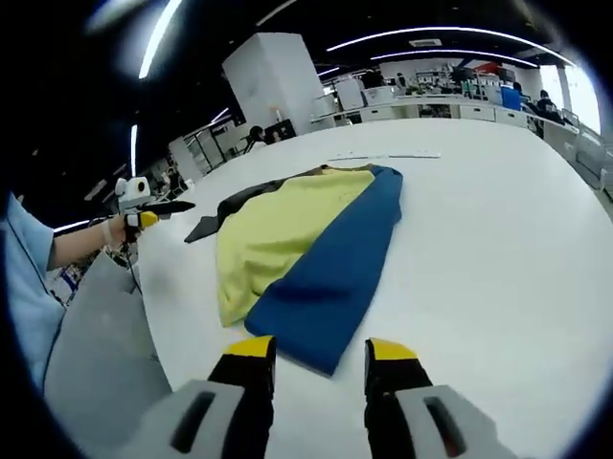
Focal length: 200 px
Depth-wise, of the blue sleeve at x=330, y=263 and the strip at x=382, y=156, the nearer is the blue sleeve.
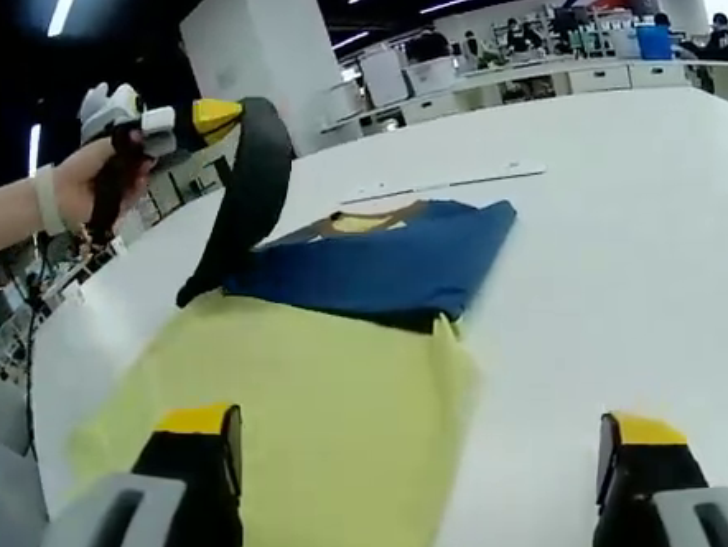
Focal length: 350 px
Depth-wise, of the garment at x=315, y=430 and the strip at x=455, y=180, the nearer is the garment.
